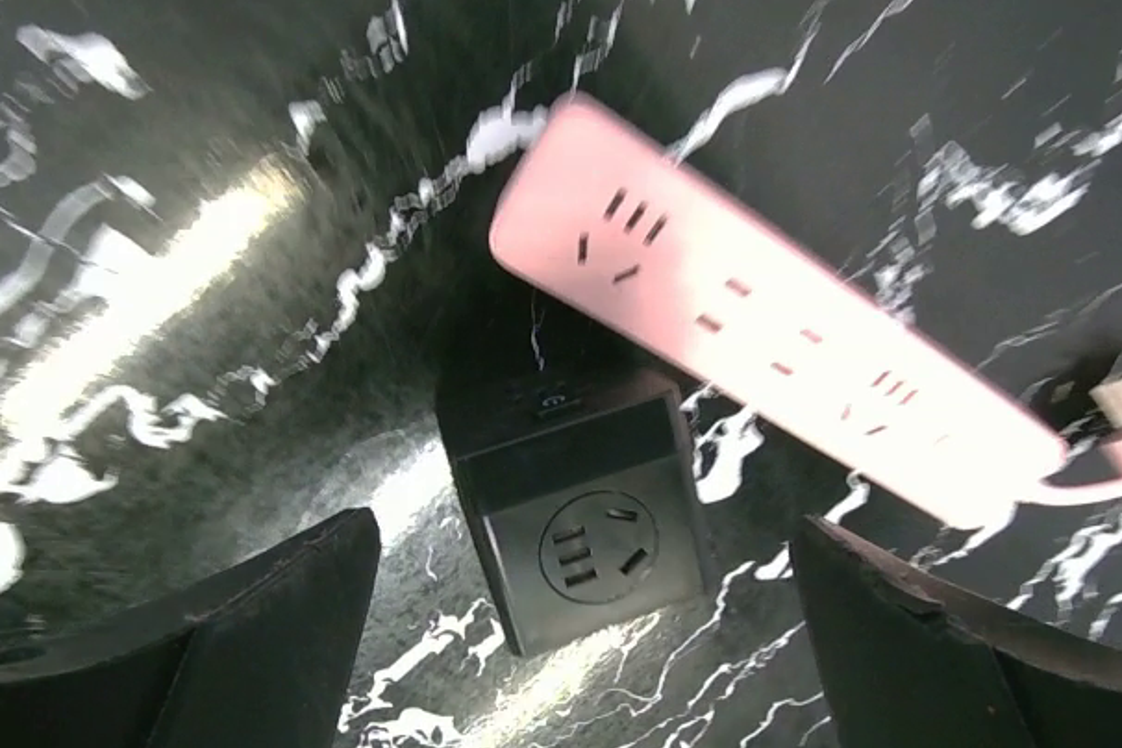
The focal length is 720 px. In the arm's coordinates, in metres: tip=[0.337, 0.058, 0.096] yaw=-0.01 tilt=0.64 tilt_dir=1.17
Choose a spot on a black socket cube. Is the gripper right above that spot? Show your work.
Black socket cube: at (584, 541)
Spot straight below the gripper: (560, 499)
Offset right in the picture ≈ 0.006 m
Offset up in the picture ≈ -0.011 m
Picture right, in the arm's axes = (cos(yaw), sin(yaw)) = (cos(-0.01), sin(-0.01)) = (1.000, -0.010)
Picture up, in the arm's axes = (-sin(yaw), cos(yaw)) = (0.010, 1.000)
Move = offset right × picture right + offset up × picture up = 0.006 × (1.000, -0.010) + (-0.011) × (0.010, 1.000) = (0.006, -0.011) m
Goal = tip + move = (0.337, 0.058) + (0.006, -0.011) = (0.343, 0.047) m
Distance to move = √(0.006² + (-0.011)²) = 0.013 m
Lined up (within 0.02 m)? 0.013 < 0.02, so yes
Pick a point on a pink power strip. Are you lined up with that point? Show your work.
Pink power strip: at (780, 337)
Spot straight below the gripper: (560, 499)
Offset right in the picture ≈ 0.072 m
Offset up in the picture ≈ 0.033 m
Picture right, in the arm's axes = (cos(yaw), sin(yaw)) = (cos(-0.01), sin(-0.01)) = (1.000, -0.010)
Picture up, in the arm's axes = (-sin(yaw), cos(yaw)) = (0.010, 1.000)
Move = offset right × picture right + offset up × picture up = 0.072 × (1.000, -0.010) + 0.033 × (0.010, 1.000) = (0.072, 0.032) m
Goal = tip + move = (0.337, 0.058) + (0.072, 0.032) = (0.409, 0.090) m
Distance to move = √(0.072² + 0.032²) = 0.079 m
Lined up (within 0.02 m)? 0.079 ≥ 0.02, so no
